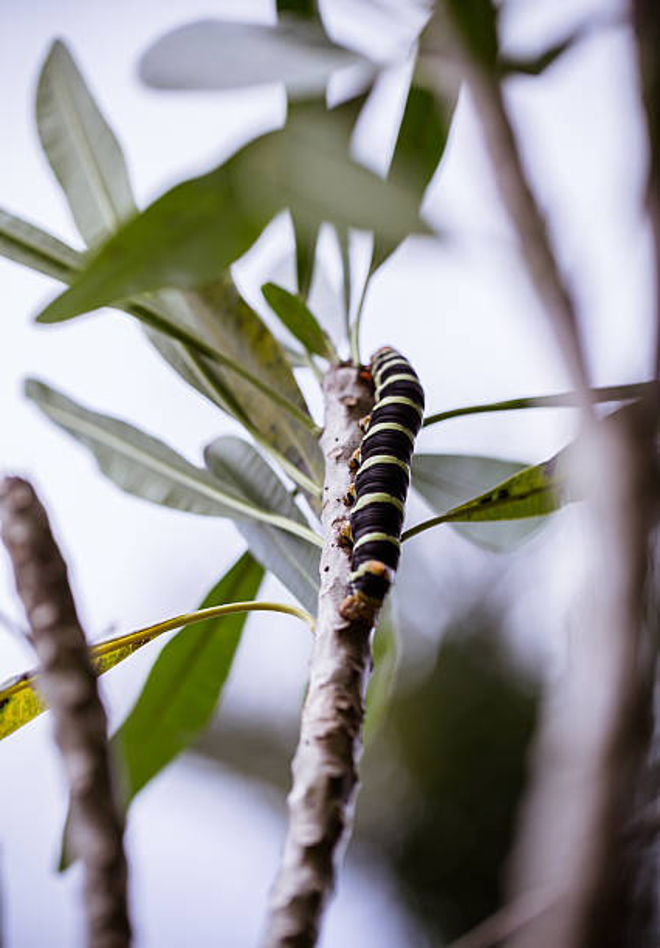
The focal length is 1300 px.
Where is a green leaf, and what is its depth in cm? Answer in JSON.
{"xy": [240, 212], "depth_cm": 45.8}
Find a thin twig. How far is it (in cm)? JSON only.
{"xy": [324, 700], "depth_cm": 44.8}
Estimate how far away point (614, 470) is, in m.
0.256
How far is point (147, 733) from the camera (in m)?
0.671
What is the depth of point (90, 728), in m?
0.312
